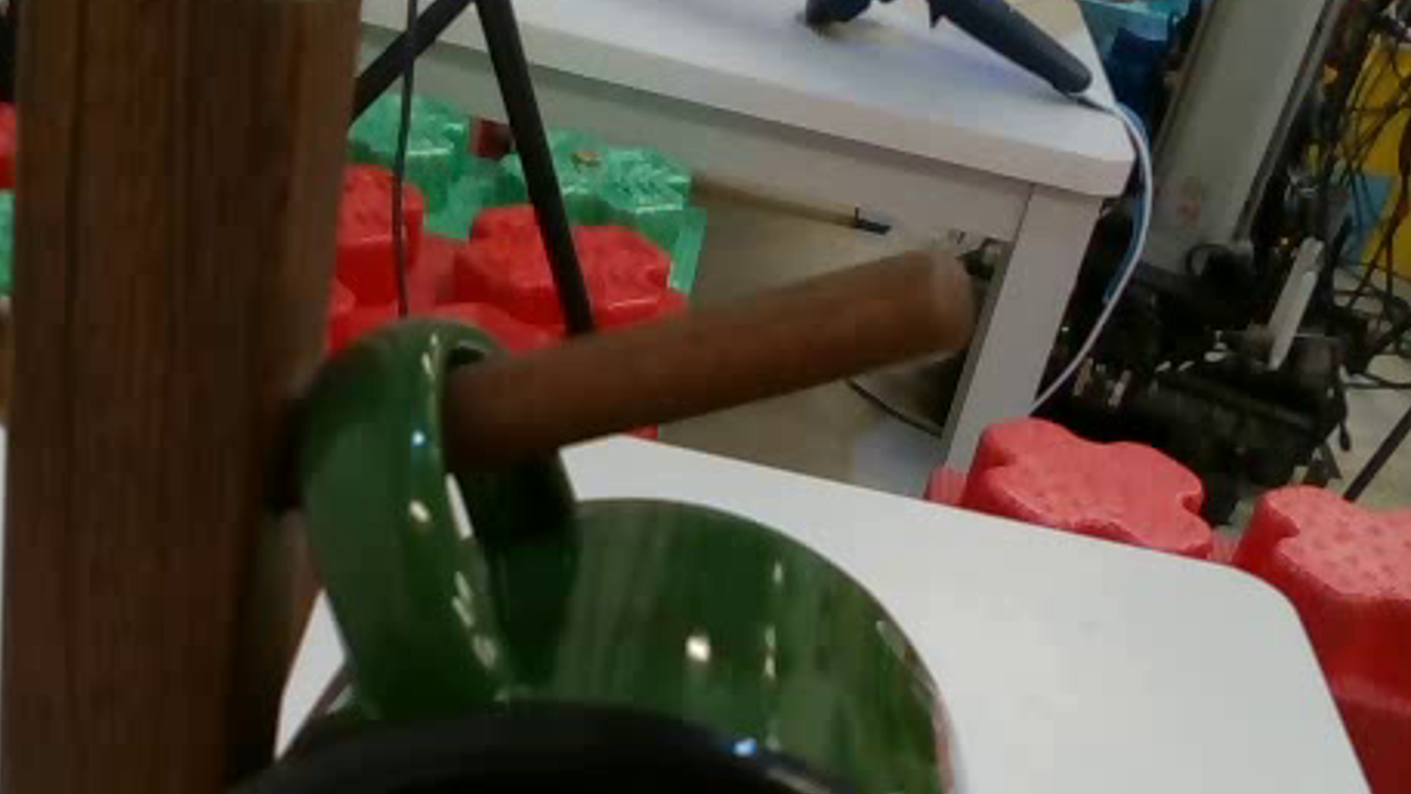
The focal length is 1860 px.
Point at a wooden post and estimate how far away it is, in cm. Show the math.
Pixel: (189, 35)
Edge pixels: (7, 464), (272, 481)
Size in the image = sqrt((272 - 7)**2 + (481 - 464)**2) = 266 px
True size ~ 2.2 cm
Distance = focal length * true size / size in the image = 1860 * 2.2 / 266 = 15.4 cm
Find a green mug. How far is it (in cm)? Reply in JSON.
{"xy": [683, 613], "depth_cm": 17.1}
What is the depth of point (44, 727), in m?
0.176
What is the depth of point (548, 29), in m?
1.273
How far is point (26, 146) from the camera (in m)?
0.151
